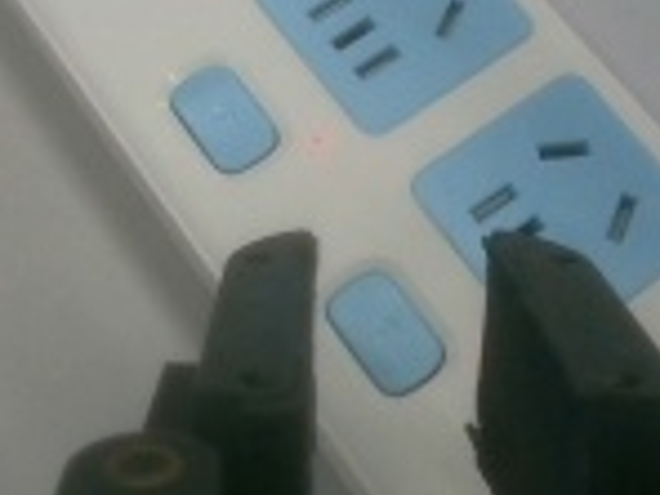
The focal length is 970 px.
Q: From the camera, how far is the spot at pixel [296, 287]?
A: Its depth is about 9.4 cm.
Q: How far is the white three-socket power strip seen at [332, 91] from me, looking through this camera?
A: Depth: 15.4 cm.
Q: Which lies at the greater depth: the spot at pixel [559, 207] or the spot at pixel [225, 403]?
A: The spot at pixel [559, 207] is the more distant one.
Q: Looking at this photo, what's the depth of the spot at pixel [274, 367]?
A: That's 8.0 cm.
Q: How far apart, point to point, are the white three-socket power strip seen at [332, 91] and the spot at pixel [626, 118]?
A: ~4.7 cm
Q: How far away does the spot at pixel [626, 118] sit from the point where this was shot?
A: Around 15.3 cm.
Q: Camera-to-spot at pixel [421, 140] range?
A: Estimated at 15.1 cm.
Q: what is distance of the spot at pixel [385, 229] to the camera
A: Maybe 14.7 cm.
